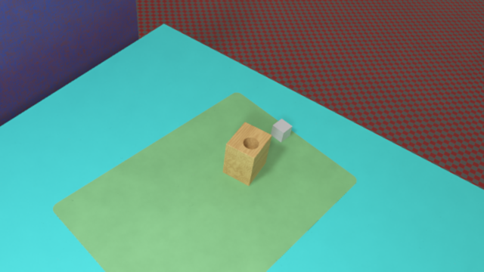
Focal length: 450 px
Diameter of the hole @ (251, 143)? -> 2.7 cm.
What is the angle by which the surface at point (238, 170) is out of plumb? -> 0 deg.
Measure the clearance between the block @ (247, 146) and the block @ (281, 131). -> 6.3 cm.
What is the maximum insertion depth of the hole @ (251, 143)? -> 2.2 cm.
